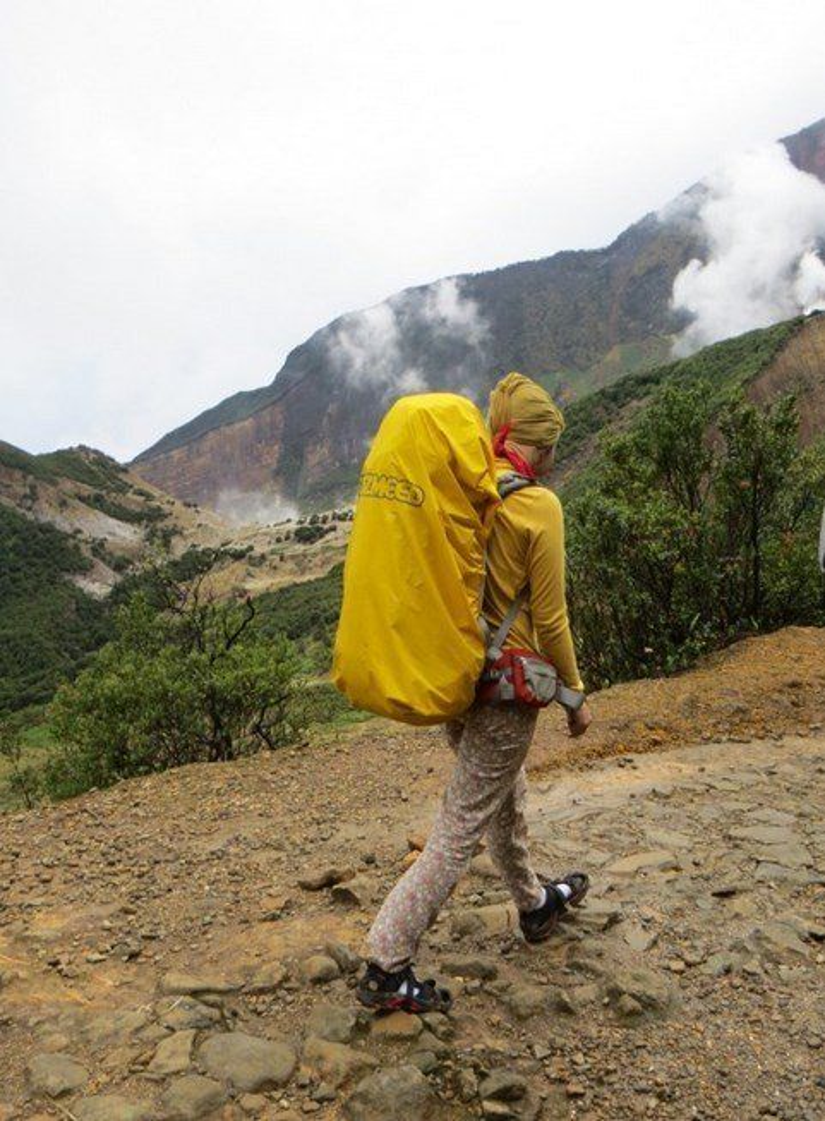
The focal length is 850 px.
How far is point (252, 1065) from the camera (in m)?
3.09
